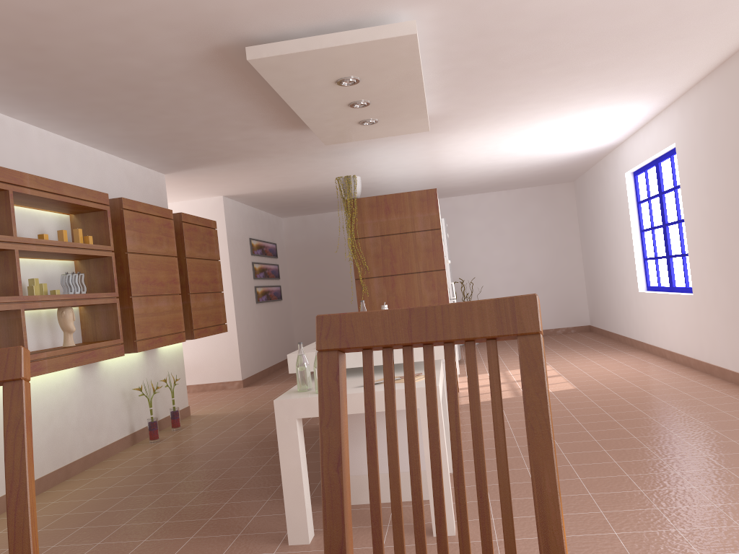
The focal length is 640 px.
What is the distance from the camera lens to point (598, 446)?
3.86 m

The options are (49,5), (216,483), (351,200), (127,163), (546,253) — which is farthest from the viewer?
(546,253)

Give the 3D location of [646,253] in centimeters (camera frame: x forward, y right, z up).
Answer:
(764, 331, 28)

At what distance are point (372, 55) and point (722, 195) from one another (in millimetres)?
3273

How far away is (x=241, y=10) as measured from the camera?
309 centimetres

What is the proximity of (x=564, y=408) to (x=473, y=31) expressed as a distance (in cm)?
292

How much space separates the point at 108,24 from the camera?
122 inches

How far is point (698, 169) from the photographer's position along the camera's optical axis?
18.1 feet

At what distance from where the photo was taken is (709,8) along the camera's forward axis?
3.71m

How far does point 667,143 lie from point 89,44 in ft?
17.0

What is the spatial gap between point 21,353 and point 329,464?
549 mm

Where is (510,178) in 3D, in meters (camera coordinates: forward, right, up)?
(9.51, 2.10, 1.46)

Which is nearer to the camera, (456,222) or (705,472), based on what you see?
(705,472)

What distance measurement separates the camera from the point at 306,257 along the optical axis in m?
11.2

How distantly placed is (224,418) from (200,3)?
4.18 metres

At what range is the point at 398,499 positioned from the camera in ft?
2.98

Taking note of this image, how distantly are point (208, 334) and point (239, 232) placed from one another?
278 cm

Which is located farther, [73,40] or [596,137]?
[596,137]

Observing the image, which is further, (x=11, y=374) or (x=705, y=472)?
(x=705, y=472)

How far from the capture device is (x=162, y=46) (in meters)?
3.41

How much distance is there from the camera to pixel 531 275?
10.7 metres

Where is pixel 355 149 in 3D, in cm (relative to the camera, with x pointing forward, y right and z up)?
(642, -14, 128)

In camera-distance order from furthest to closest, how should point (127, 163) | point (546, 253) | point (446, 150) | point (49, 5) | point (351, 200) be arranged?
1. point (546, 253)
2. point (446, 150)
3. point (351, 200)
4. point (127, 163)
5. point (49, 5)
